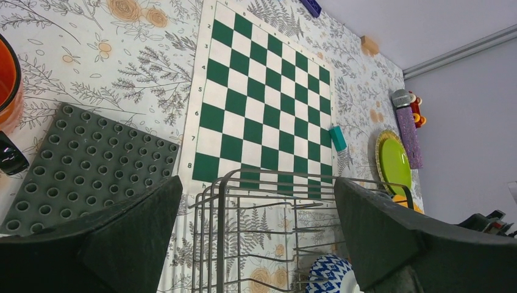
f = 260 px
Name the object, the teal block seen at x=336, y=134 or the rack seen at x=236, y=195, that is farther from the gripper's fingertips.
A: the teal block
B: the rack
A
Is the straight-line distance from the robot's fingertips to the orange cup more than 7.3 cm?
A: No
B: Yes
B
